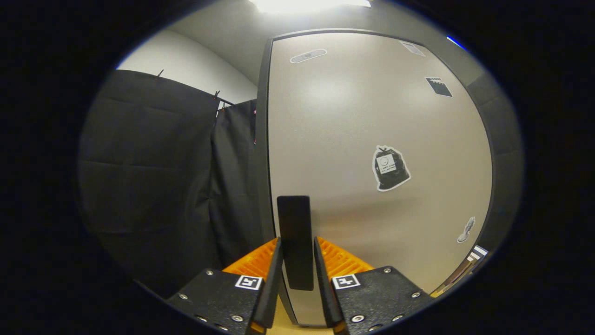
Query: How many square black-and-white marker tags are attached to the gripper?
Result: Two tags.
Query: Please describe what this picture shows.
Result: The picture shows a wide-angle view of a gripper with orange fingers facing a large, pale upright panel with sticker-like pictures on it, with dark curtains to the left.
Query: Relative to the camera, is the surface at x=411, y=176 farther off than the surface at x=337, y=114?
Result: No
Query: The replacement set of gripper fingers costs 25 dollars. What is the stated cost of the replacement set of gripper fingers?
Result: 25 dollars.
